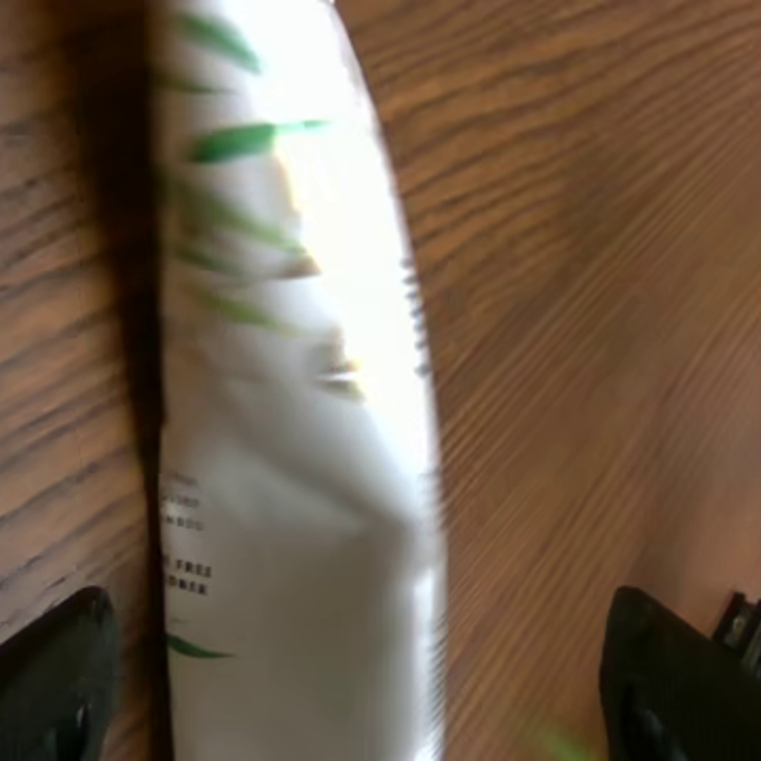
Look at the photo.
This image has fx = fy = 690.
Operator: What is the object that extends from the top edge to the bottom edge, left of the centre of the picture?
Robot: It is a shiny white package printed with green leaves.
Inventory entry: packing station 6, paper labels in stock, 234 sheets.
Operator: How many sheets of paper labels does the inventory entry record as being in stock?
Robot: The inventory entry records 234 sheets of paper labels in stock.
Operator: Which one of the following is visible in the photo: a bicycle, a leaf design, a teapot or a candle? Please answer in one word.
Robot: Leaf
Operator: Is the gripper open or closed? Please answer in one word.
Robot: Open
Operator: the point located at (358, 656) relative to the jaws, all three axes please
Roughly is fine.
Robot: 0 cm to the right / 3 cm down / 2 cm forward.
